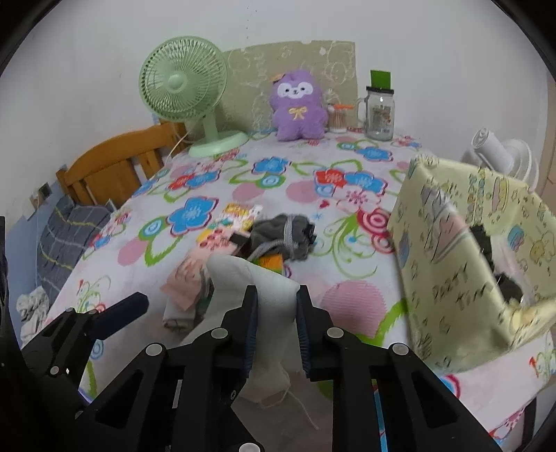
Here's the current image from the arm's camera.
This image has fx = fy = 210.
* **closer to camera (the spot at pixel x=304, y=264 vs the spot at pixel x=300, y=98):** spot at pixel x=304, y=264
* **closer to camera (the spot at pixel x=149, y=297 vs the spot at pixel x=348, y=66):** spot at pixel x=149, y=297
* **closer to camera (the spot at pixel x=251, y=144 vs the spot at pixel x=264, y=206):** spot at pixel x=264, y=206
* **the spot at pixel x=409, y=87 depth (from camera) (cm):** 44.2
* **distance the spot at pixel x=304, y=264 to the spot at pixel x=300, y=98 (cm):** 44.0
